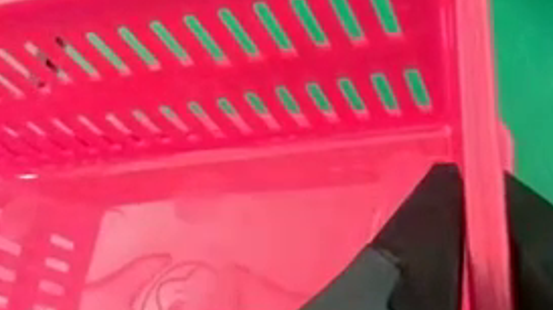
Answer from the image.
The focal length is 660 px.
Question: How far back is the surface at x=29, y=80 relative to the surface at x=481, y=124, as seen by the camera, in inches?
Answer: 3.0 inches

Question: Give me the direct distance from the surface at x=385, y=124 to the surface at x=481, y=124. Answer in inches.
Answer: 3.0 inches

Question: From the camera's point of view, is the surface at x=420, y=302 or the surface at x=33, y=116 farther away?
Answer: The surface at x=33, y=116

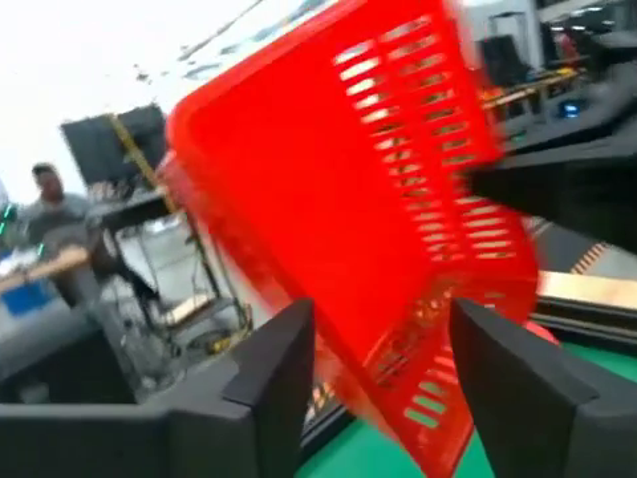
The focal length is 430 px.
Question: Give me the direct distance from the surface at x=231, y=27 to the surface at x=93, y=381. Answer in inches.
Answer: 101.1 inches

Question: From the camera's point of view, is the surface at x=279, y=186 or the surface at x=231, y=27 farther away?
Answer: The surface at x=231, y=27

